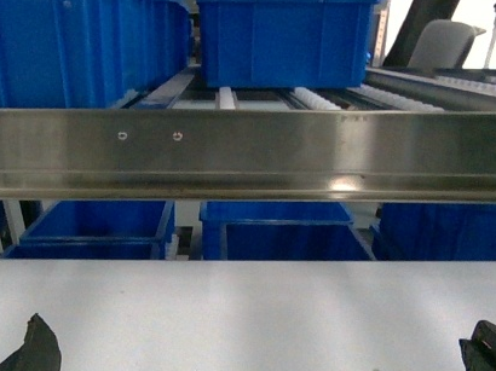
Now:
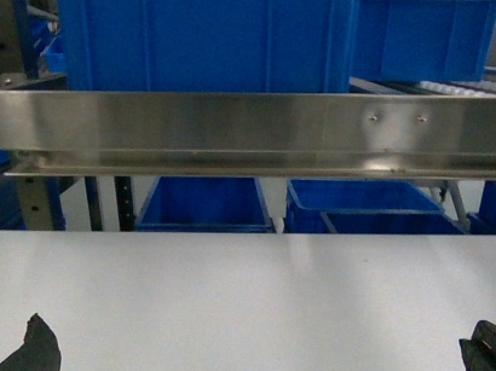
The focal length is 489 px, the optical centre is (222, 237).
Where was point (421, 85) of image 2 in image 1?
[294, 91]
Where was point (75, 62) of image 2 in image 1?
out of view
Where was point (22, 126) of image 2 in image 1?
out of view
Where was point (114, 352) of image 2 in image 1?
out of view
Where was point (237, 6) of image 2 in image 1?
out of view
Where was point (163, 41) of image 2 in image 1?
out of view
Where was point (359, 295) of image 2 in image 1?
[89, 334]
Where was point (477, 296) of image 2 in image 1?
[224, 336]
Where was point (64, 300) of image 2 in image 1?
out of view
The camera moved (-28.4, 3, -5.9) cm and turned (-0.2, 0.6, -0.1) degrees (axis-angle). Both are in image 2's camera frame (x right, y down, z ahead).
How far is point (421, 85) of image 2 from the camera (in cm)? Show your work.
Same point in image 1: (294, 91)
Lens distortion: small
Without the rotation = (294, 91) rotated by (0.2, -0.6, 0.1) degrees = (289, 89)
Disparity in x = 289 - 421 = -132 px
Pixels from centre = 289 - 222 = 67 px
Depth = (focal length * move right - pixels from centre * move ahead) / disparity = (489 * (-28.4) - 67 * (-5.9)) / (-132) = (-13887.6 - (-395.3)) / (-132) = -13492.3 / (-132) = 102.2 cm
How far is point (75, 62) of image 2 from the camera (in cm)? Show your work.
Same point in image 1: out of view, so can't triangulate
Depth ~ 55.6 cm
